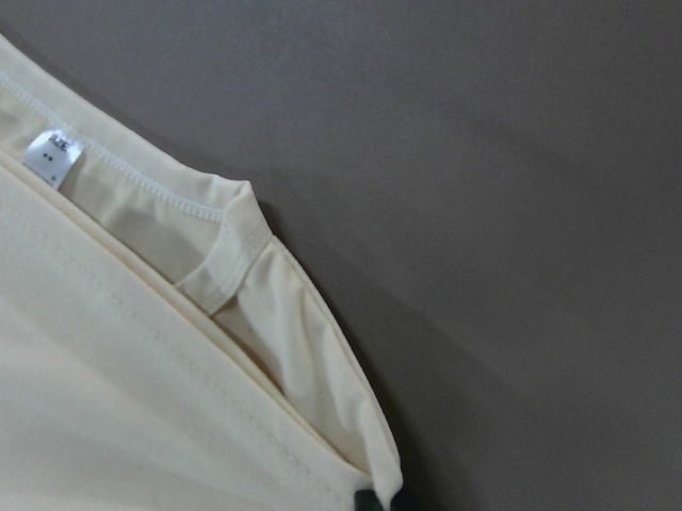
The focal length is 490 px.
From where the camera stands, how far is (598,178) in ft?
0.524

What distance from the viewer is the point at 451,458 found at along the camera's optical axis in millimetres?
173

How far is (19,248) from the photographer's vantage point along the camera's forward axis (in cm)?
19.7

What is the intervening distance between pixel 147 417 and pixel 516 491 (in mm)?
134

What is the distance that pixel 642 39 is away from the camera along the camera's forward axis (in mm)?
154

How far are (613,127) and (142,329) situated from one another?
179 millimetres

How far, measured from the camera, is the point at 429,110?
17.1 cm

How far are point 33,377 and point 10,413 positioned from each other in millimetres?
19

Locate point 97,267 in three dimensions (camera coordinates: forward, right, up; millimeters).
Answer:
(191, -95, -5)

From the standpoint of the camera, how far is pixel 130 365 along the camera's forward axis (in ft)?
0.610

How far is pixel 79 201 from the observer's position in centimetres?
20.0

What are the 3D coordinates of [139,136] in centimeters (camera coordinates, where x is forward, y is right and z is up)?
(19.3, -7.9, 4.6)

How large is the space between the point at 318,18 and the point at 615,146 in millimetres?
110

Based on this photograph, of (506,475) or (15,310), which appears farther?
(15,310)

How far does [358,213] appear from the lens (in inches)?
7.01

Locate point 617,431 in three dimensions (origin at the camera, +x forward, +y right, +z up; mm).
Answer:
(162, 91, -59)

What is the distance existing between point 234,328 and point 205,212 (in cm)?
4.5

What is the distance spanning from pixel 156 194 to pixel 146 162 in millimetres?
13

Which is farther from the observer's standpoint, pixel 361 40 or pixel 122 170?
pixel 122 170

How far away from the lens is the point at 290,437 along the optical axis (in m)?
0.167

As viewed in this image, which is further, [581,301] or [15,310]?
[15,310]
